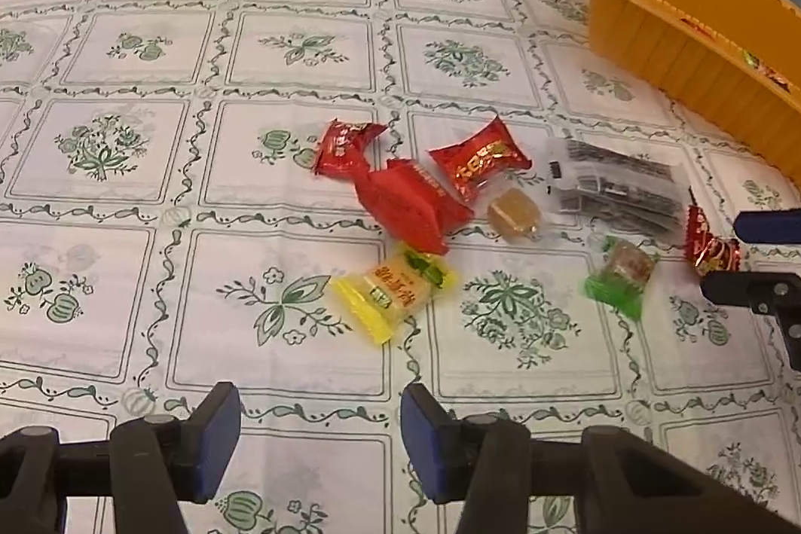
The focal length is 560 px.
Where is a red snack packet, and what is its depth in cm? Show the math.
Location: (343, 143)
Edge pixels: (342, 178), (355, 123)
Size in pixels = √((355 - 342)² + (178 - 123)²) = 57 px
Physical size ≈ 2.6 cm
Depth = focal length · physical size / size in pixels = 560 · 2.6 / 57 = 25.5 cm
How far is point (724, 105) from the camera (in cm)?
29.3
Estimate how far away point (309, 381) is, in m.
0.207
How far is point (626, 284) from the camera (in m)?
0.225
